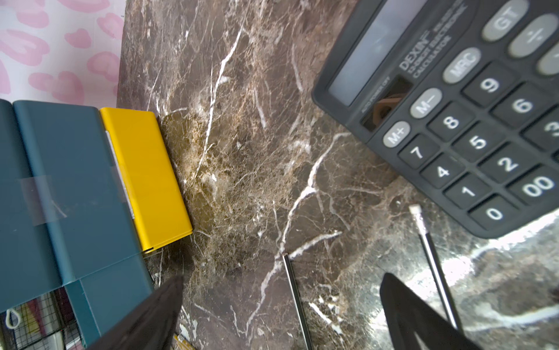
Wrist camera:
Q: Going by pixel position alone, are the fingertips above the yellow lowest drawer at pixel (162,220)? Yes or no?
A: No.
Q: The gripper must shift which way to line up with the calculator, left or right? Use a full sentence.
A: Relative to my fingers, the calculator is on my right.
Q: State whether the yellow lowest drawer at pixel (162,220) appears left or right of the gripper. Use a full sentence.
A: The yellow lowest drawer is positioned to the gripper's left.
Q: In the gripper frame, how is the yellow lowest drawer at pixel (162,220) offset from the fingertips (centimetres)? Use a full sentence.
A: In the end effector's own frame, reaching the yellow lowest drawer at pixel (162,220) takes a move of 16.6 centimetres left, 9.0 centimetres down and 15.9 centimetres forward.
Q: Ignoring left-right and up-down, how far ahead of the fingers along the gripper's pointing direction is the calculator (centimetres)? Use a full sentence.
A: In the pointing direction, the distance still to close between the jaws and the calculator is 6.1 centimetres.
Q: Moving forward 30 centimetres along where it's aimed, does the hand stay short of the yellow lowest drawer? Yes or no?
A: no
